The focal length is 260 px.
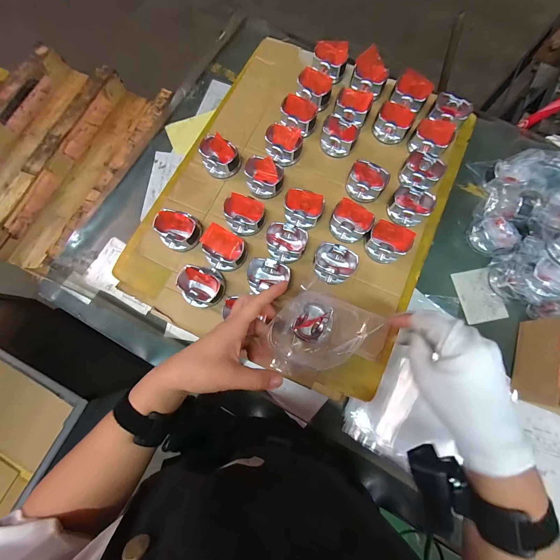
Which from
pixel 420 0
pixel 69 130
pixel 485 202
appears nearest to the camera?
pixel 485 202

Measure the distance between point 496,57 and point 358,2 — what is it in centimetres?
97.6

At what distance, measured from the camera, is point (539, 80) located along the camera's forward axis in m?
0.70

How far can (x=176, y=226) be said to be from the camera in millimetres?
474

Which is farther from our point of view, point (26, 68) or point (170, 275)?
point (26, 68)

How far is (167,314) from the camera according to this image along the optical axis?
0.44 m

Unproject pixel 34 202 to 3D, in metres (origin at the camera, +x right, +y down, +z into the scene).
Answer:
(-1.155, -0.366, 1.206)

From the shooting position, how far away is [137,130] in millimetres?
1269

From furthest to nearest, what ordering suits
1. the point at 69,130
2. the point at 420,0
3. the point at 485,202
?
1. the point at 420,0
2. the point at 69,130
3. the point at 485,202

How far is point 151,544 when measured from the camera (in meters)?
0.16

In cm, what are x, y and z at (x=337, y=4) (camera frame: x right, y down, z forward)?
(32.2, -155.9, 144.7)

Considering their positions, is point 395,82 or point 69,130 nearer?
point 395,82

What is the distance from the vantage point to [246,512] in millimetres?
197

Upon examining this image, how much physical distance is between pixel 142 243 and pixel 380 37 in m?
1.96

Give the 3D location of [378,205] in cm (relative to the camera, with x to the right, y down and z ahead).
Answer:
(19.4, -14.7, 50.5)

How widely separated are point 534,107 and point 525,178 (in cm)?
36.1

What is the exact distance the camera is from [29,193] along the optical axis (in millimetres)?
1172

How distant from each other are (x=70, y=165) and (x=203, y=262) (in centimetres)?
130.5

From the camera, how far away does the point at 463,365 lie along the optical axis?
0.703ft

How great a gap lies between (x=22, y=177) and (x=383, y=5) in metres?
2.10

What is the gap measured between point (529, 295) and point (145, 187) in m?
0.79

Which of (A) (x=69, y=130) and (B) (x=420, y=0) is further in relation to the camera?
(B) (x=420, y=0)

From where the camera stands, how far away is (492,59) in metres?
1.65
